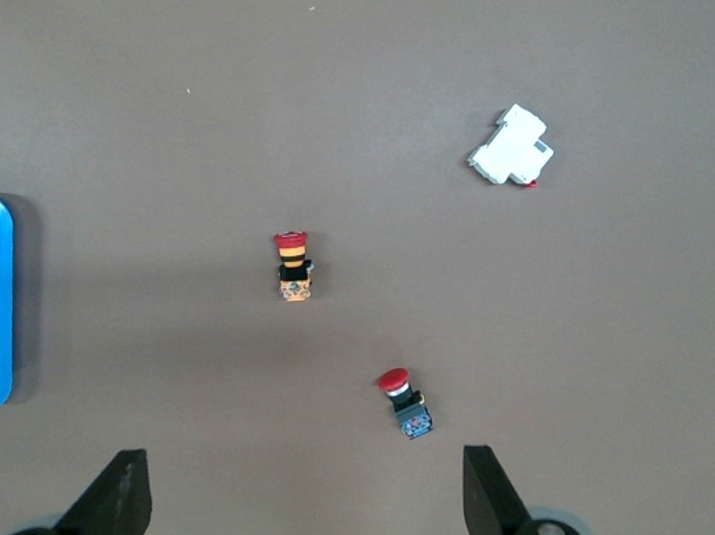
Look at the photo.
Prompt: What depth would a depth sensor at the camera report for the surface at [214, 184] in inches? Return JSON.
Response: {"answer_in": 24.3}

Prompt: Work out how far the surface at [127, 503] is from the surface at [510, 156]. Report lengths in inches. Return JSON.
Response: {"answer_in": 20.8}

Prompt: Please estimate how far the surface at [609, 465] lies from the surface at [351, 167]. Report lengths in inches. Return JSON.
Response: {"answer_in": 19.0}

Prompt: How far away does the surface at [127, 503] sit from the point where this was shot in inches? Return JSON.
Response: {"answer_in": 5.2}

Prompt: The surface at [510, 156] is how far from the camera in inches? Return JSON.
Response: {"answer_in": 22.7}

